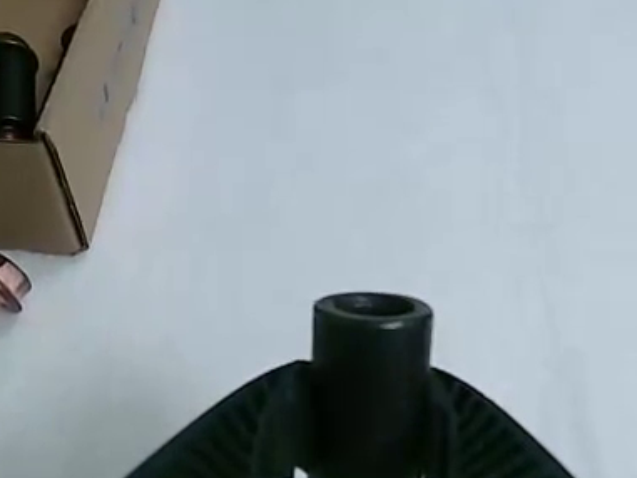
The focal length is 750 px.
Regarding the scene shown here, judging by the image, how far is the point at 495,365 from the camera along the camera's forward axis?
0.242 metres

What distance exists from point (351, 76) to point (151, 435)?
0.180 meters

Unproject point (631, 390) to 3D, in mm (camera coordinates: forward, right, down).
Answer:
(237, 102, 50)

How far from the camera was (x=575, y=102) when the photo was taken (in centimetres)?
32.9

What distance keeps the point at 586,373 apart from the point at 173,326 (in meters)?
0.136

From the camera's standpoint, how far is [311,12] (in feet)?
1.176

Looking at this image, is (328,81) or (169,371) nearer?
(169,371)

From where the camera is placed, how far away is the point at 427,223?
281 mm

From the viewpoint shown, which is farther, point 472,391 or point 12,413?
point 12,413

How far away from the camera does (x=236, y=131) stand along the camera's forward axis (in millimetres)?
307

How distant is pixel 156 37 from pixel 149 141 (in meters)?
0.064

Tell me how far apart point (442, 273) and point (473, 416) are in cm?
15.2

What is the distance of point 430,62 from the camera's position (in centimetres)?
34.1

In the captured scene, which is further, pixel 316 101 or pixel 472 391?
pixel 316 101

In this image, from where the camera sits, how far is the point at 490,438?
0.109 metres

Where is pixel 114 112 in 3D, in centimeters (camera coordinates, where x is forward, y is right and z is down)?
(27.9, -7.2, -4.5)

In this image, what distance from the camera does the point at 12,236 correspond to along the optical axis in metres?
0.257
